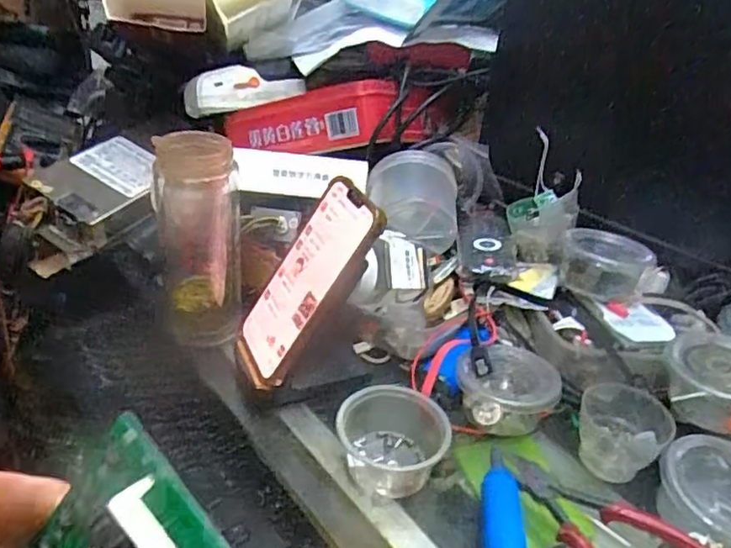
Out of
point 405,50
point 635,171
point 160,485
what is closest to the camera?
point 160,485

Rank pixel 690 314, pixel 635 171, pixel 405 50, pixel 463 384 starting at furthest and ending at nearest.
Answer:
pixel 635 171
pixel 405 50
pixel 690 314
pixel 463 384

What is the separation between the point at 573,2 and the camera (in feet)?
1.936

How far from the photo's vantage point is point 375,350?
1.796ft

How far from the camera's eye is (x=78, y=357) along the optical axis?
66.9 cm

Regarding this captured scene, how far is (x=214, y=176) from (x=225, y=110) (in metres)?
0.218

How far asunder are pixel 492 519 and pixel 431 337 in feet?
0.493

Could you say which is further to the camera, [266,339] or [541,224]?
[541,224]

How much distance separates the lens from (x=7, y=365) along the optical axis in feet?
2.187

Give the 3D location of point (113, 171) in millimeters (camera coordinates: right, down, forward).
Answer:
(-267, -108, 652)

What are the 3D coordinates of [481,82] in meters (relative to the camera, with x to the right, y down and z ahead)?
(0.119, -0.197, 0.635)

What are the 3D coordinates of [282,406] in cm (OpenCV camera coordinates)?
(-6.6, 10.4, 48.6)

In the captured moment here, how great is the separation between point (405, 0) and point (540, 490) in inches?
17.72

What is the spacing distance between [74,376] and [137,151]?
0.827 ft

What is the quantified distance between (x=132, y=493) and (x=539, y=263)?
1.500 feet

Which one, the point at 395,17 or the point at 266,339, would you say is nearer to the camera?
the point at 266,339

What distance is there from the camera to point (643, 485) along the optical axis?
442mm

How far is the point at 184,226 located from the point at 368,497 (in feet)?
0.858

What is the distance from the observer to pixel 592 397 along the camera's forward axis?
499mm

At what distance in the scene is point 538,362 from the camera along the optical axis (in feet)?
1.624

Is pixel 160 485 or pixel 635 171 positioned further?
pixel 635 171

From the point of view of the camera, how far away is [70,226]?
607 millimetres

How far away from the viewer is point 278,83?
0.656 metres
